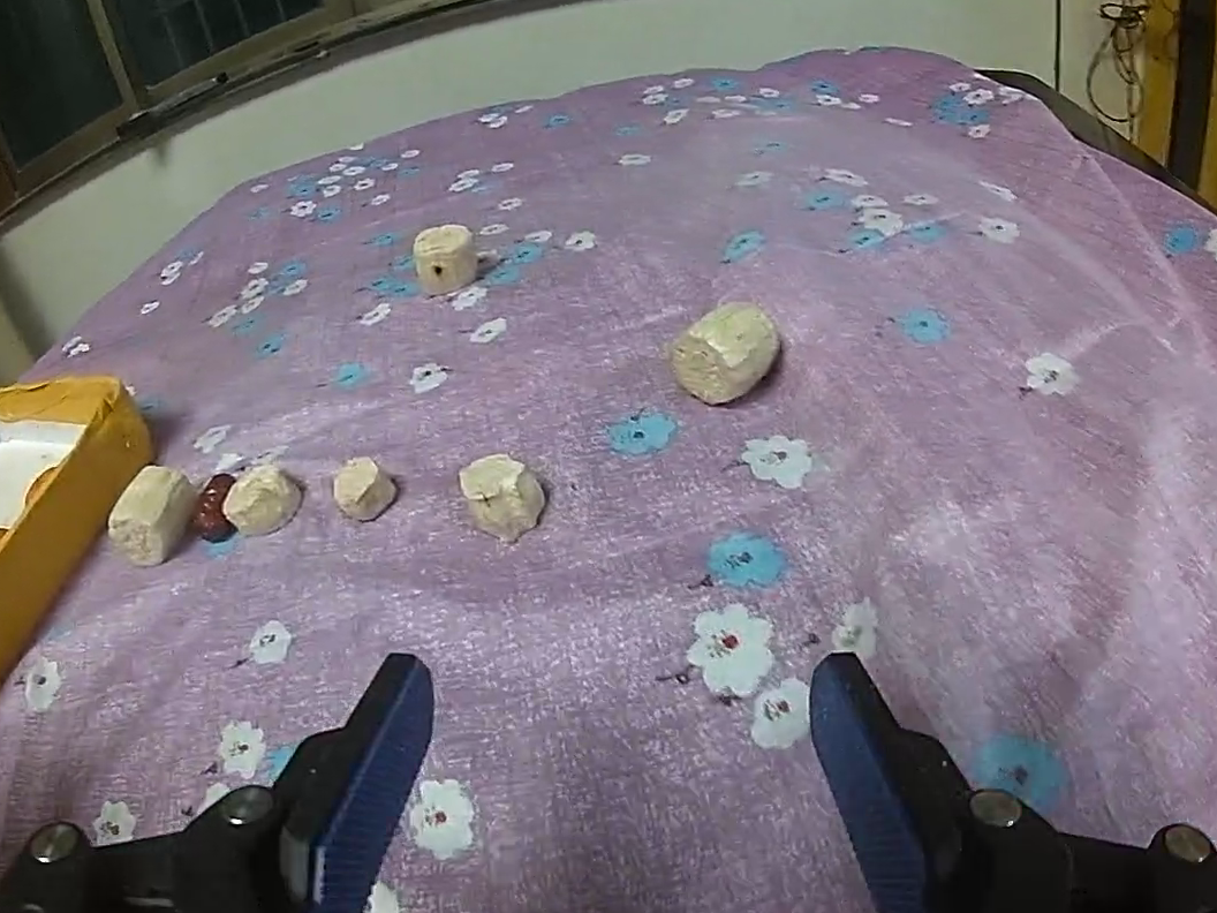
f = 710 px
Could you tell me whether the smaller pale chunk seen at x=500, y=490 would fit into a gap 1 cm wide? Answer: no
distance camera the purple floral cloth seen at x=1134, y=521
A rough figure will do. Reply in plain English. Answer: Relative to the camera, the purple floral cloth seen at x=1134, y=521 sits at a depth of 16 cm.
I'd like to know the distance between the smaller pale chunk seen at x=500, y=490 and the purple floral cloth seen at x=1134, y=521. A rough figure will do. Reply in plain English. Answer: The distance from the smaller pale chunk seen at x=500, y=490 to the purple floral cloth seen at x=1134, y=521 is 19 cm.
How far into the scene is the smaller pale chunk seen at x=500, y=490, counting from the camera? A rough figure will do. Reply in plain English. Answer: The smaller pale chunk seen at x=500, y=490 lies at roughly 21 cm from the camera.
